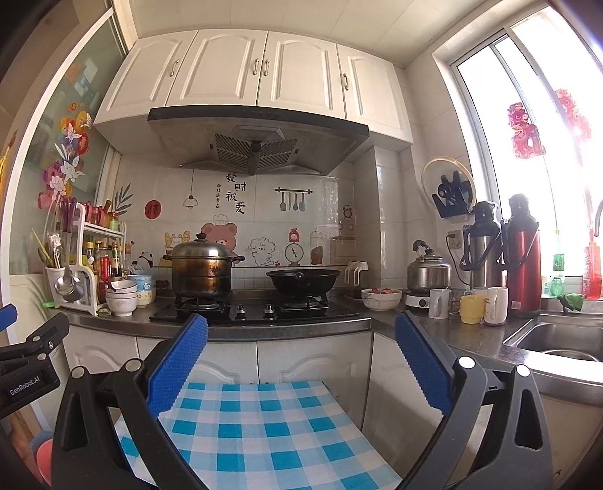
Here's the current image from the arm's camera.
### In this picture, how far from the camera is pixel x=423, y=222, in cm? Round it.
~107 centimetres

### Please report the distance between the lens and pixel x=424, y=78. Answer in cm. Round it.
~100 centimetres

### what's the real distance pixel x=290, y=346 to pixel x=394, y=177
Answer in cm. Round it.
~100 centimetres

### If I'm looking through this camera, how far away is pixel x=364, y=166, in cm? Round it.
~125 centimetres

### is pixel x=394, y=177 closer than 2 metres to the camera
Yes

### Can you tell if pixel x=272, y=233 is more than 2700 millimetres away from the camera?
No

